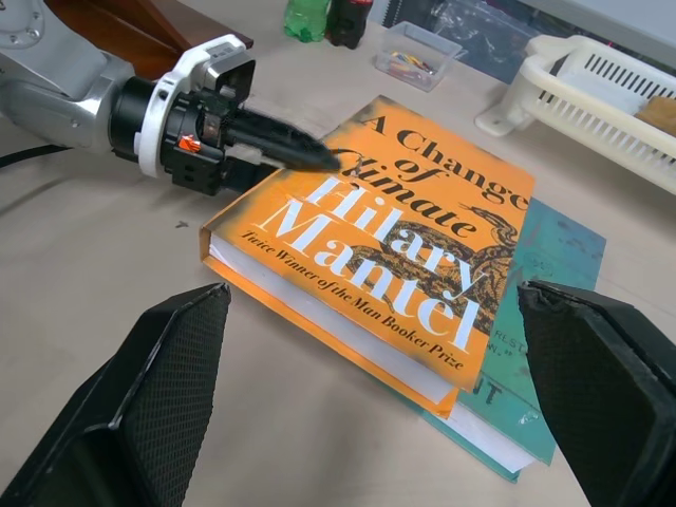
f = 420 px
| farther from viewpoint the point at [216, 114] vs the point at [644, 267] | The point at [644, 267]. |
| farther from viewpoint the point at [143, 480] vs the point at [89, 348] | The point at [89, 348]. |
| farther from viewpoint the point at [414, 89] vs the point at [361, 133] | The point at [414, 89]. |
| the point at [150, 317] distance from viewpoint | 77 mm. |
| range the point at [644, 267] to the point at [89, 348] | 504 mm. |
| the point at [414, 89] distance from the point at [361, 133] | 285 mm. |
